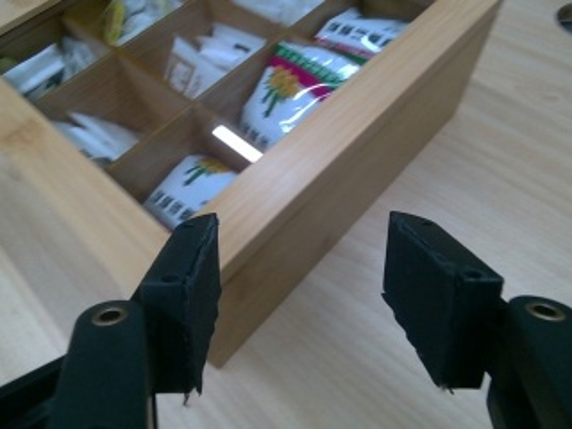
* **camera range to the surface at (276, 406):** 19 cm.
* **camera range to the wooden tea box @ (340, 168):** 17 cm.
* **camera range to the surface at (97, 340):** 6 cm.
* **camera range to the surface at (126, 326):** 6 cm.
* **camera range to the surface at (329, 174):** 16 cm.
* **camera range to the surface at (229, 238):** 14 cm.
